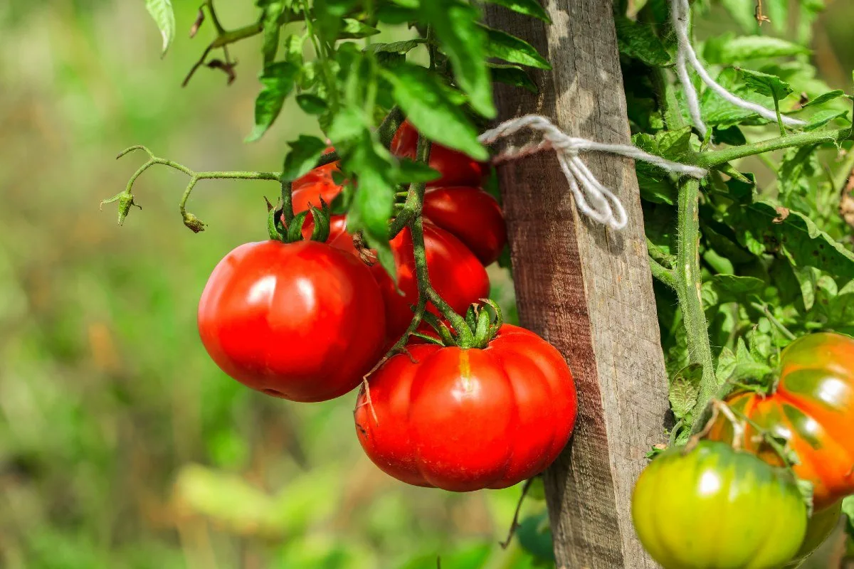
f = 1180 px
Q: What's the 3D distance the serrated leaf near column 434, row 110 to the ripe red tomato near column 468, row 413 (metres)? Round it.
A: Roughly 0.12 m.
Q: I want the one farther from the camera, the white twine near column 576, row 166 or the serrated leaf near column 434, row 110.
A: The white twine.
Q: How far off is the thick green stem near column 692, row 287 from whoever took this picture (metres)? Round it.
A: Roughly 0.48 m.
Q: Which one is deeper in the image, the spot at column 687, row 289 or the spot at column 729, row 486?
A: The spot at column 687, row 289.
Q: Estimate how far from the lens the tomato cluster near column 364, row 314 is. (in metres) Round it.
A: Roughly 0.45 m.
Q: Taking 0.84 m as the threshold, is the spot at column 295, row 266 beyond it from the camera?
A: No.
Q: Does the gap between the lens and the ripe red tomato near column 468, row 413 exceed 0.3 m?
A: Yes.
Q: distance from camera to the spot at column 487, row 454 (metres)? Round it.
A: Roughly 0.44 m.
